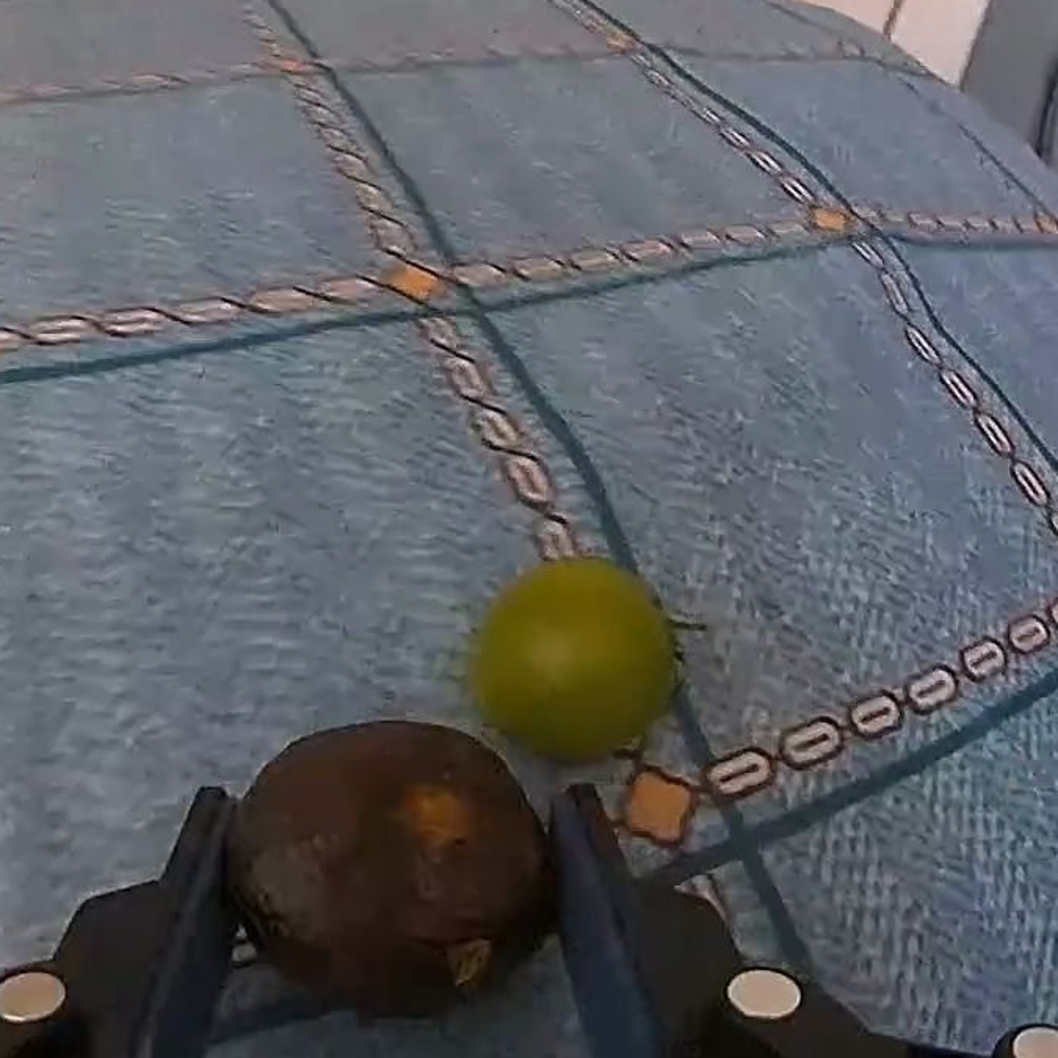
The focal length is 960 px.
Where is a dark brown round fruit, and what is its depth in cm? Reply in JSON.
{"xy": [392, 862], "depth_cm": 10.2}
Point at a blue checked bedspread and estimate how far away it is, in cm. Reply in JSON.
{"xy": [94, 505], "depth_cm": 16.4}
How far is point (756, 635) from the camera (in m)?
0.16
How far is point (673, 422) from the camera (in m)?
0.19
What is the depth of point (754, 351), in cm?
20.7
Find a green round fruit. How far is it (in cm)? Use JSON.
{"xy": [577, 659], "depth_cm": 13.1}
